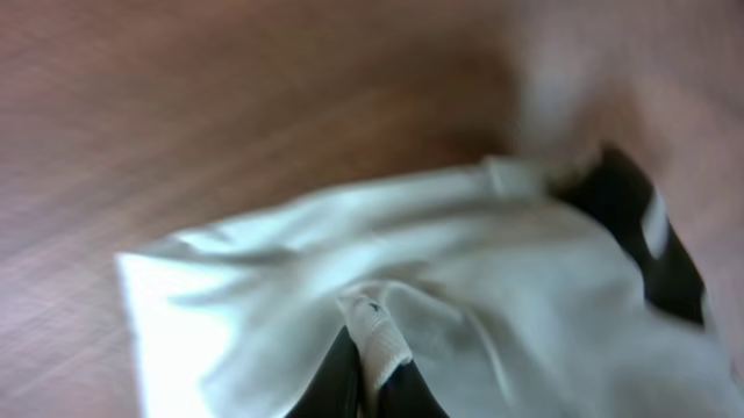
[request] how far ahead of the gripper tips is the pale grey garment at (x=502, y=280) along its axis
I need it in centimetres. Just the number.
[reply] 6.7
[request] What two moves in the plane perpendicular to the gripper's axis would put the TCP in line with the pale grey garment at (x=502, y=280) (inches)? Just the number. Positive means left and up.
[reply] -2.3, -1.2
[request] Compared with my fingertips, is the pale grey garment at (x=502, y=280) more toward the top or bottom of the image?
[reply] top
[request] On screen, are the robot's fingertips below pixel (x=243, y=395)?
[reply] no
